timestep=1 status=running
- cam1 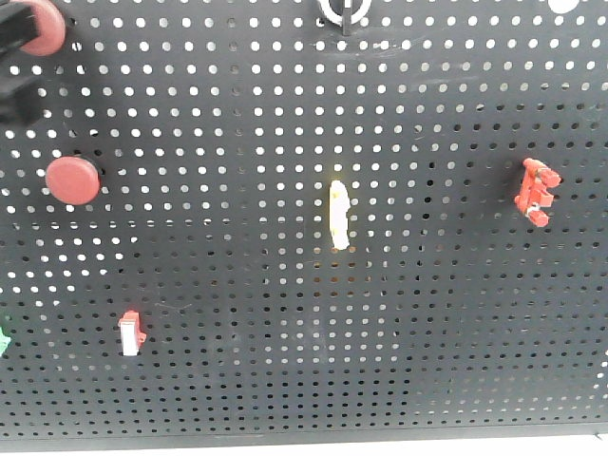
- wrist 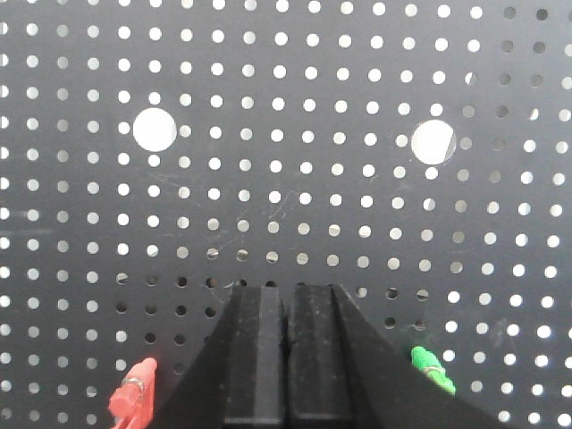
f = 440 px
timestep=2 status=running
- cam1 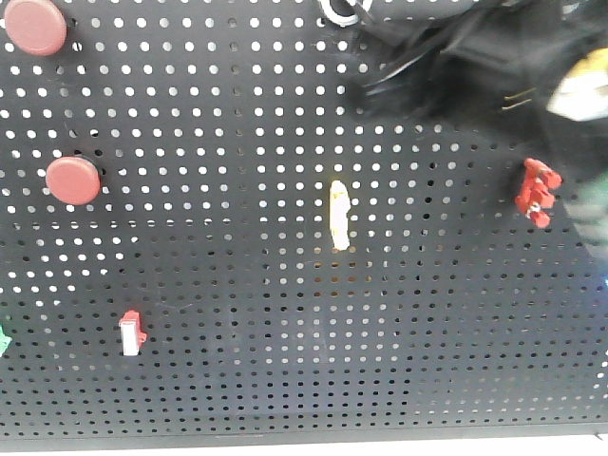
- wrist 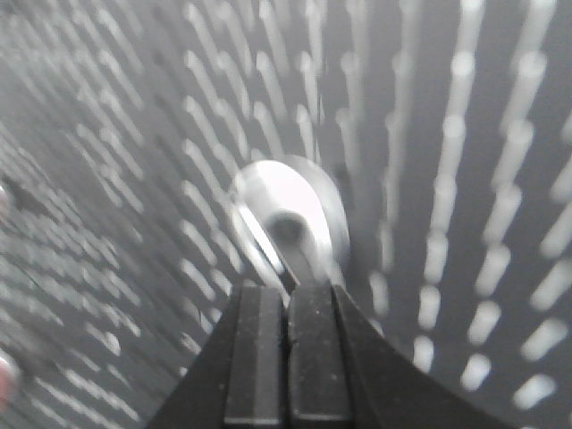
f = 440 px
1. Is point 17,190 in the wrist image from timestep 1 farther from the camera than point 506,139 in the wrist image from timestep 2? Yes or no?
yes
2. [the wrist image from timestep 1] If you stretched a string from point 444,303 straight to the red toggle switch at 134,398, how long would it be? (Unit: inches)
6
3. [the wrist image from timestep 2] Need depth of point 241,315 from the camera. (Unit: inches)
4
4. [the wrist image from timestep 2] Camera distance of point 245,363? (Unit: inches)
3
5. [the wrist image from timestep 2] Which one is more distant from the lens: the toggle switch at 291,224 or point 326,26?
toggle switch at 291,224
